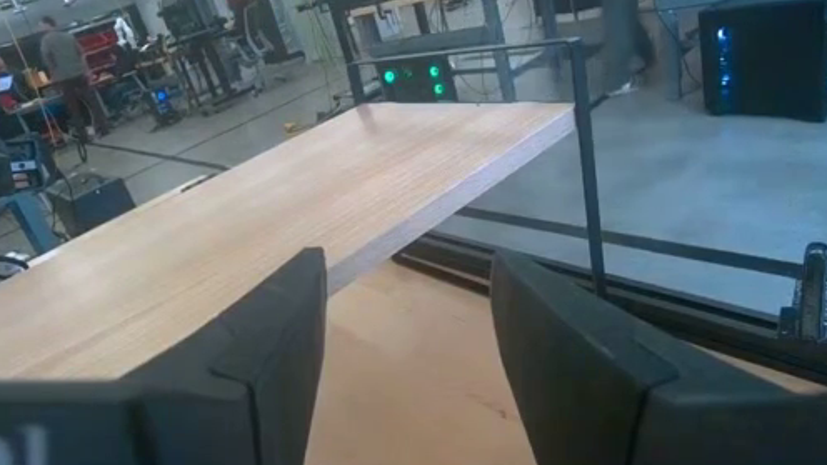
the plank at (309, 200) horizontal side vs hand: left
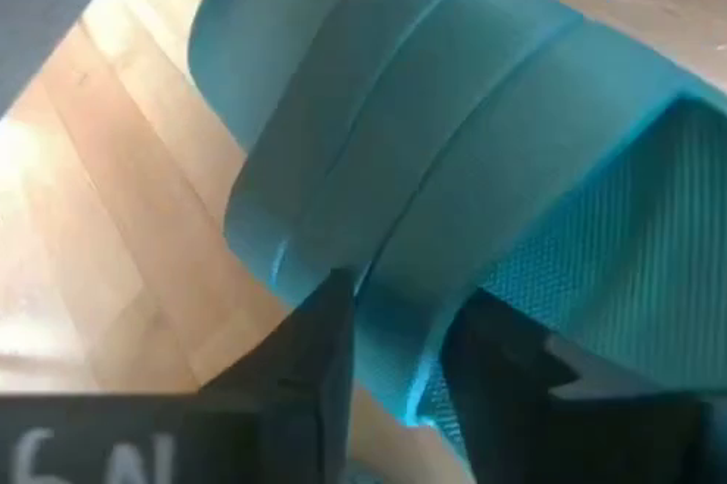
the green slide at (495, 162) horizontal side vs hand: right
